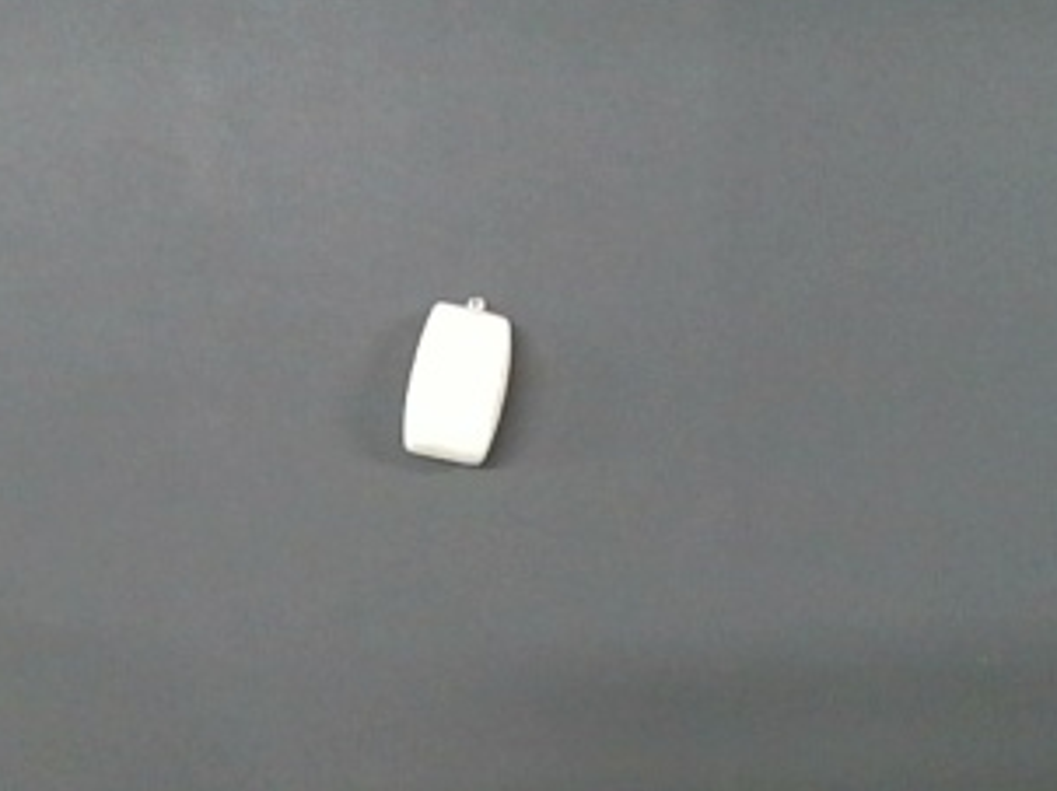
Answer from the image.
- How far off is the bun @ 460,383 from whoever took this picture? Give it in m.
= 0.540
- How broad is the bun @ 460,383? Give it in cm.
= 3.9
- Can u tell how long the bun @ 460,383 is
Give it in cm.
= 6.7
